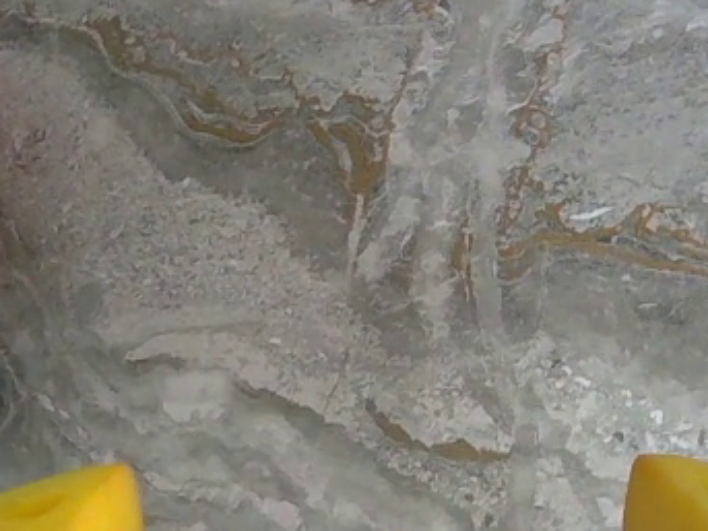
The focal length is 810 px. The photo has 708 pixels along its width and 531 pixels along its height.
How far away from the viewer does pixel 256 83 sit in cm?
24.3

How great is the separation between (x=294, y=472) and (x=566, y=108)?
4.84 inches

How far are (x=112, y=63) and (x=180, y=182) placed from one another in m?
0.052

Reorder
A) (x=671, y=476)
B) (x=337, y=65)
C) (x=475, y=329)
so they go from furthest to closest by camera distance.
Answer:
1. (x=337, y=65)
2. (x=475, y=329)
3. (x=671, y=476)

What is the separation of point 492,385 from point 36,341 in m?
0.152

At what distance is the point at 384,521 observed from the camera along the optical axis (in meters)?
0.217

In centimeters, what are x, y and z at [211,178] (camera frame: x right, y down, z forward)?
(-4.4, -2.7, 24.7)

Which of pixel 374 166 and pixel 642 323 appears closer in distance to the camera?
pixel 642 323

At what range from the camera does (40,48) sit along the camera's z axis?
0.919ft

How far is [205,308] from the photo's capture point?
24.4 cm

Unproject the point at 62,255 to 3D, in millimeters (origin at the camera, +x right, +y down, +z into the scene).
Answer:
(-95, -4, 267)

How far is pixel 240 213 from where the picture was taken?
0.242 m

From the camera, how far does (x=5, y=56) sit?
0.287 meters

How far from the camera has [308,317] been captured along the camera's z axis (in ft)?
0.756

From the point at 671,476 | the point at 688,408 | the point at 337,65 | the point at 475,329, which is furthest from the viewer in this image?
the point at 337,65

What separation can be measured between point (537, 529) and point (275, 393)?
7.9cm

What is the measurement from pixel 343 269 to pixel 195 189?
0.057 m

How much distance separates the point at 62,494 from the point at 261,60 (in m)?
0.181

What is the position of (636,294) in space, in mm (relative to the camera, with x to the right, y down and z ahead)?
(69, 7, 196)

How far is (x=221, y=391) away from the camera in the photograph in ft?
0.785

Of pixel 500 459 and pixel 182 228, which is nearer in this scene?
pixel 500 459

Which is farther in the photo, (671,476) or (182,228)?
(182,228)

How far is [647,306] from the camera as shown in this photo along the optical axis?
7.67 inches
